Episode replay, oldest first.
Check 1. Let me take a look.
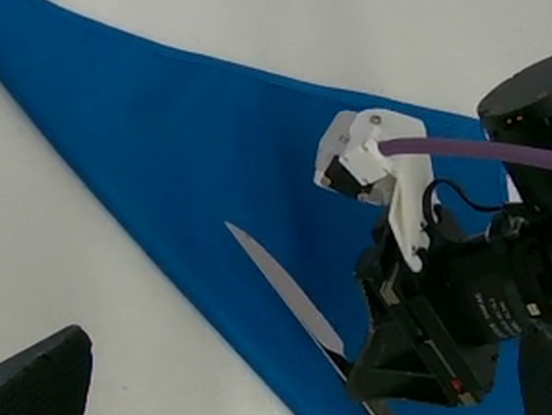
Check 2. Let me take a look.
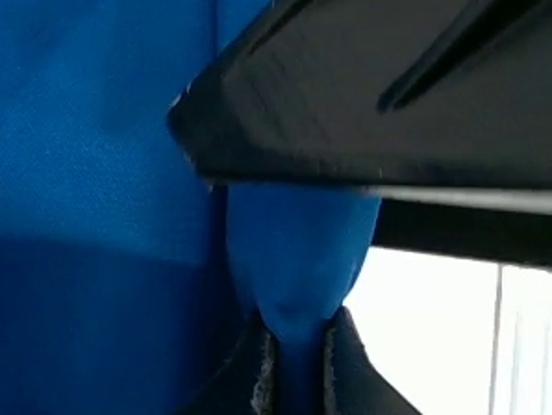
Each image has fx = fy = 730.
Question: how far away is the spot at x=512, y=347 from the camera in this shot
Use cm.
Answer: That's 25.5cm.

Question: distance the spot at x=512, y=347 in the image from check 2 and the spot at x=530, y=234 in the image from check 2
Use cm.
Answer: About 12.4cm, straight-line.

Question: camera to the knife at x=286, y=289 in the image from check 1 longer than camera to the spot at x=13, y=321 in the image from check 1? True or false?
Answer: True.

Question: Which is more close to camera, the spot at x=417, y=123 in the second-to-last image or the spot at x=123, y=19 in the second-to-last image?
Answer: That's the spot at x=417, y=123 in the second-to-last image.

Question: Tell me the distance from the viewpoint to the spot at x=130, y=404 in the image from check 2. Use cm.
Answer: Roughly 13.3cm.

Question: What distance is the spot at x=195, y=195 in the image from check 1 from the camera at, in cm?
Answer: About 48.5cm from the camera.

